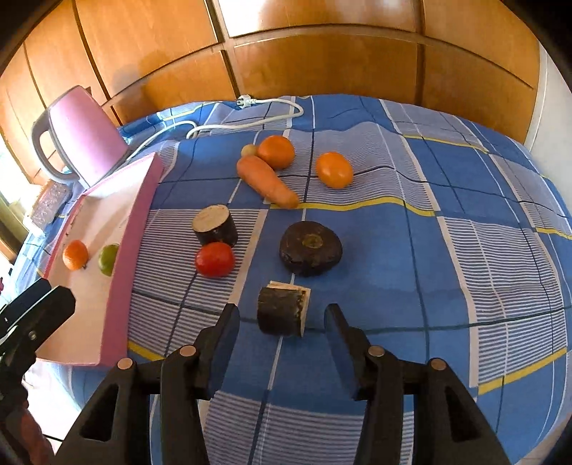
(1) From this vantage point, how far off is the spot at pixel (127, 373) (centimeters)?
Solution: 5.5 cm
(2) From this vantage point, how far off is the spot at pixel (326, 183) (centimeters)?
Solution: 19.9 cm
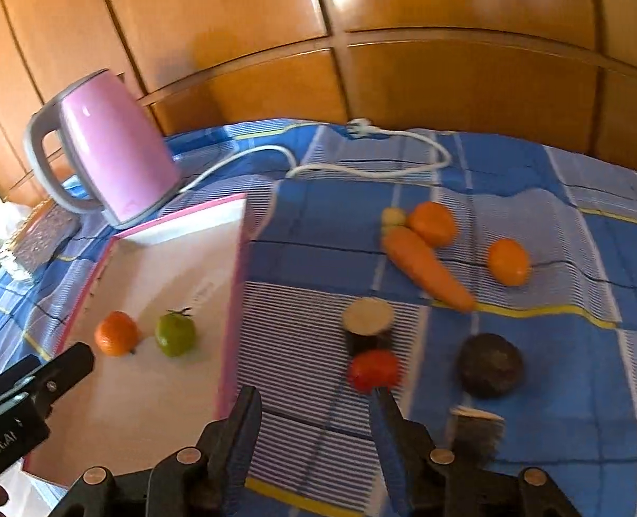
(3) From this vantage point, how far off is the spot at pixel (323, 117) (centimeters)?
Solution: 48.7 cm
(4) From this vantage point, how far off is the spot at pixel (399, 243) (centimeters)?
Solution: 24.9 cm
